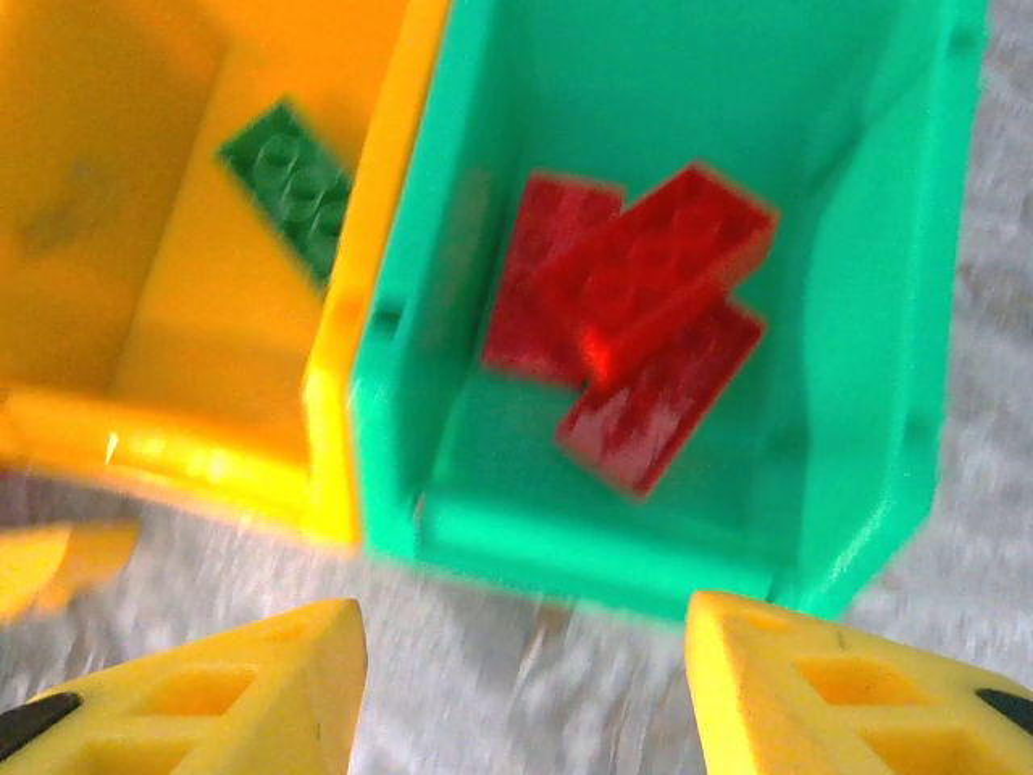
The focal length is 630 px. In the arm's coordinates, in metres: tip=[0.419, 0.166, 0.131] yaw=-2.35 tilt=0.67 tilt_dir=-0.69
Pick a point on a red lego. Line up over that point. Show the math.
Red lego: at (630, 431)
Where the gripper would land: (546, 584)
Error right in the picture ≈ 0.024 m
Error up in the picture ≈ 0.041 m
Picture right, in the arm's axes = (cos(yaw), sin(yaw)) = (cos(-2.35), sin(-2.35)) = (-0.703, -0.711)
Picture up, in the arm's axes = (-sin(yaw), cos(yaw)) = (0.711, -0.703)
Move = error right · picture right + error up · picture up = 0.024 · (-0.703, -0.711) + 0.041 · (0.711, -0.703) = (0.012, -0.046) m
Target = tip + move = (0.419, 0.166) + (0.012, -0.046) = (0.431, 0.120) m
Length of the move = √(0.012² + (-0.046)²) = 0.048 m
Lined up already (within 0.02 m)? 0.048 ≥ 0.02, so no
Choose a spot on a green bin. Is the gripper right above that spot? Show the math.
Green bin: at (833, 105)
Where the gripper would land: (546, 584)
Error right in the picture ≈ 0.094 m
Error up in the picture ≈ 0.141 m
Picture right, in the arm's axes = (cos(yaw), sin(yaw)) = (cos(-2.35), sin(-2.35)) = (-0.703, -0.711)
Picture up, in the arm's axes = (-sin(yaw), cos(yaw)) = (0.711, -0.703)
Move = error right · picture right + error up · picture up = 0.094 · (-0.703, -0.711) + 0.141 · (0.711, -0.703) = (0.034, -0.166) m
Target = tip + move = (0.419, 0.166) + (0.034, -0.166) = (0.453, 0.000) m
Length of the move = √(0.034² + (-0.166)²) = 0.169 m
Lined up (within 0.02 m)? 0.169 ≥ 0.02, so no
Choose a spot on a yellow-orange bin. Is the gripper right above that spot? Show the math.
Yellow-orange bin: at (178, 356)
Where the gripper would land: (546, 584)
Error right in the picture ≈ -0.127 m
Error up in the picture ≈ 0.076 m
Picture right, in the arm's axes = (cos(yaw), sin(yaw)) = (cos(-2.35), sin(-2.35)) = (-0.703, -0.711)
Picture up, in the arm's axes = (-sin(yaw), cos(yaw)) = (0.711, -0.703)
Move = error right · picture right + error up · picture up = -0.127 · (-0.703, -0.711) + 0.076 · (0.711, -0.703) = (0.143, 0.037) m
Target = tip + move = (0.419, 0.166) + (0.143, 0.037) = (0.562, 0.203) m
Length of the move = √(0.143² + 0.037²) = 0.148 m
Lined up (within 0.02 m)? 0.148 ≥ 0.02, so no
